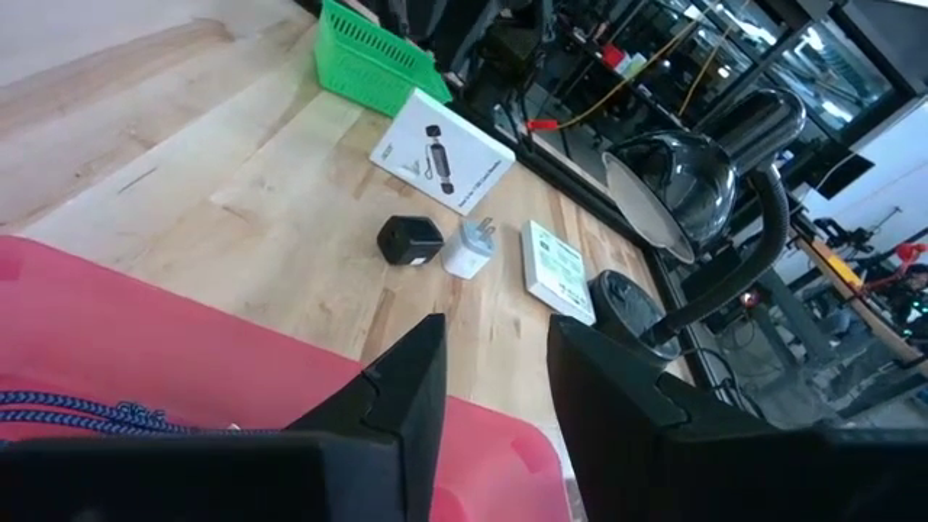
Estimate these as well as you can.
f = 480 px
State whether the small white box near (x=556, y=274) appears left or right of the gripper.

right

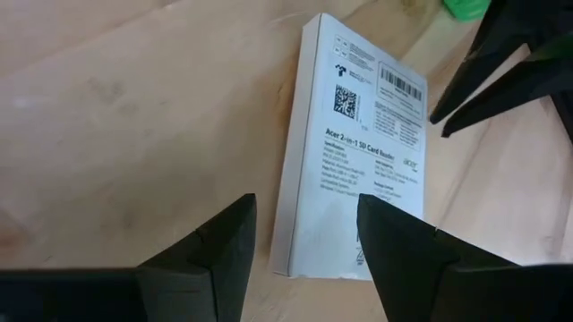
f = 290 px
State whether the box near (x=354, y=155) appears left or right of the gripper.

right

